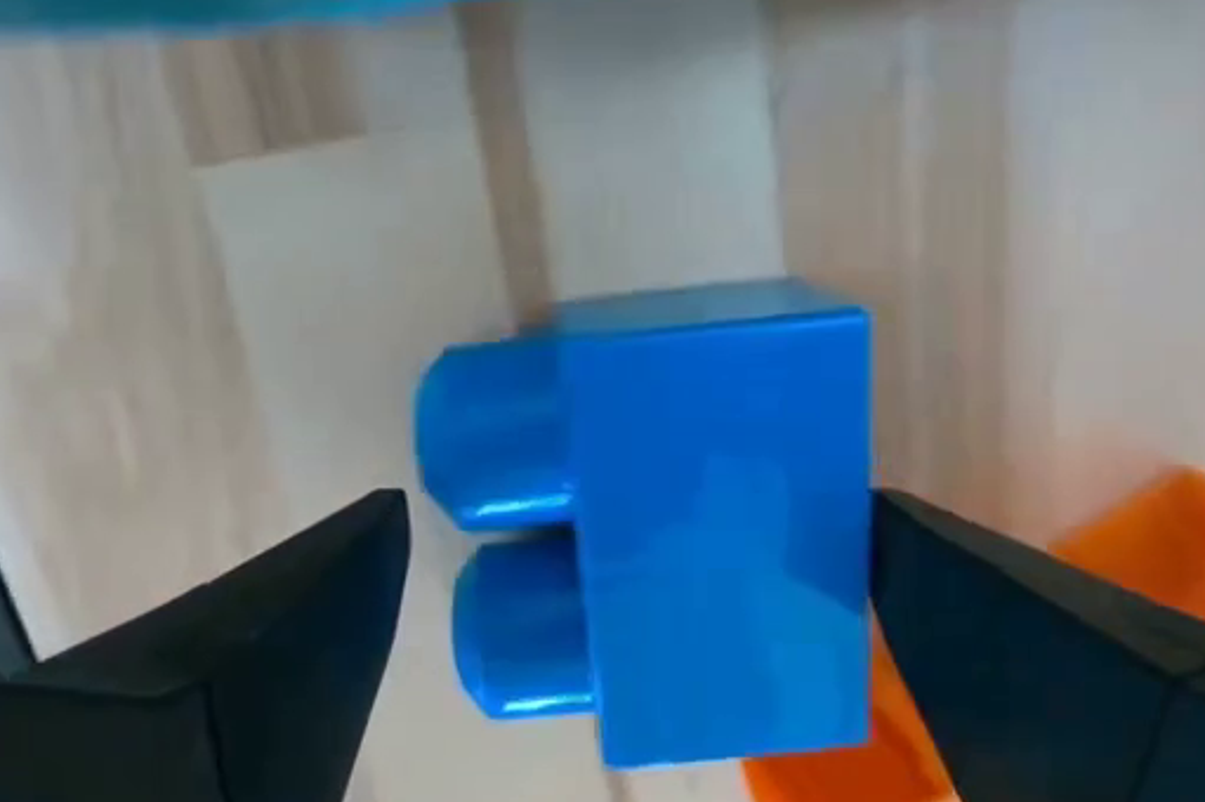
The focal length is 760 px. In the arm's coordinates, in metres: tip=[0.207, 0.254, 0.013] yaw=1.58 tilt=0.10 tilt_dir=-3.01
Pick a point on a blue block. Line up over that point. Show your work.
Blue block: pixel (710, 531)
Going straight down, the gripper lands at: (639, 520)
Offset right in the picture ≈ 0.008 m
Offset up in the picture ≈ 0.002 m
Picture right, in the arm's axes = (cos(yaw), sin(yaw)) = (cos(1.58), sin(1.58)) = (-0.009, 1.000)
Picture up, in the arm's axes = (-sin(yaw), cos(yaw)) = (-1.000, -0.009)
Move = offset right × picture right + offset up × picture up = 0.008 × (-0.009, 1.000) + 0.002 × (-1.000, -0.009) = (-0.002, 0.008) m
Target = tip + move = (0.207, 0.254) + (-0.002, 0.008) = (0.205, 0.262) m
Length of the move = √((-0.002)² + 0.008²) = 0.008 m
Lined up before the move (within 0.02 m)? 0.008 < 0.02, so yes
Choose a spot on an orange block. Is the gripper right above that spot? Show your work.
Orange block: pixel (1194, 553)
Going straight down, the gripper lands at: (639, 520)
Offset right in the picture ≈ 0.085 m
Offset up in the picture ≈ -0.008 m
Picture right, in the arm's axes = (cos(yaw), sin(yaw)) = (cos(1.58), sin(1.58)) = (-0.009, 1.000)
Picture up, in the arm's axes = (-sin(yaw), cos(yaw)) = (-1.000, -0.009)
Move = offset right × picture right + offset up × picture up = 0.085 × (-0.009, 1.000) + (-0.008) × (-1.000, -0.009) = (0.007, 0.085) m
Target = tip + move = (0.207, 0.254) + (0.007, 0.085) = (0.214, 0.339) m
Length of the move = √(0.007² + 0.085²) = 0.085 m
Lined up (within 0.02 m)? 0.085 ≥ 0.02, so no
